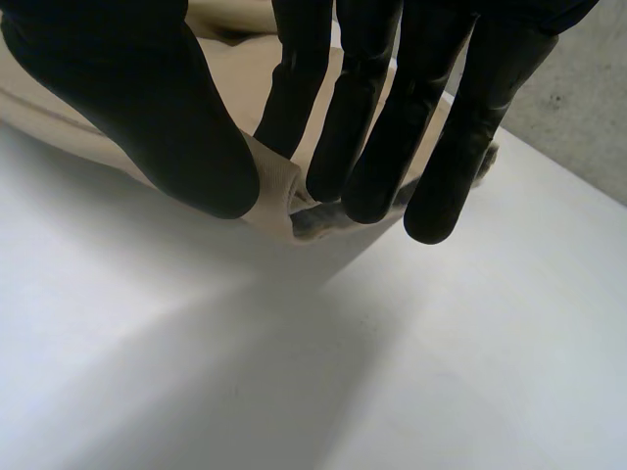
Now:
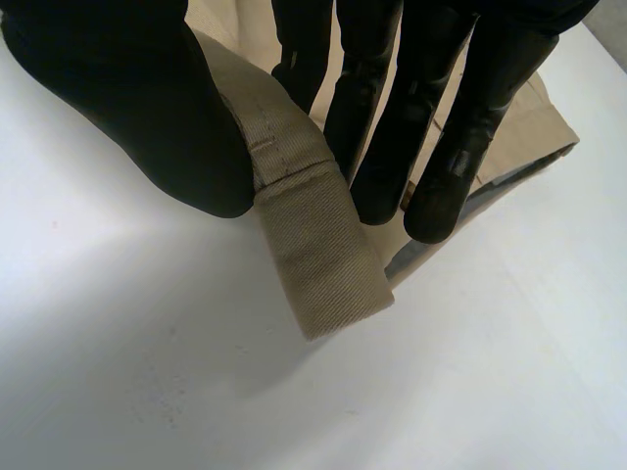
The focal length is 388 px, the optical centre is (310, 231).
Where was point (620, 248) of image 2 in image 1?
[563, 293]
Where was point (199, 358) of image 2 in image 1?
out of view
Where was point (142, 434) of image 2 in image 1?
out of view
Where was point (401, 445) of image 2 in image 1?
out of view
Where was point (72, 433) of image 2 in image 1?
out of view
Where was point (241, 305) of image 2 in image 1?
out of view
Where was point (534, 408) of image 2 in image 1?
out of view
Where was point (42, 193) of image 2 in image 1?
out of view
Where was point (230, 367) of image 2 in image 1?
out of view
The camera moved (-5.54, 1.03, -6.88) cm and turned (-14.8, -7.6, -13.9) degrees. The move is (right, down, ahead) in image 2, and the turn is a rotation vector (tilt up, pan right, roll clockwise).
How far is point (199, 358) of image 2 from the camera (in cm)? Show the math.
Same point in image 1: out of view, so can't triangulate
Depth ~ 17.5 cm
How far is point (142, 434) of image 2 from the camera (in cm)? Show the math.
Same point in image 1: out of view, so can't triangulate
Depth ~ 15.4 cm
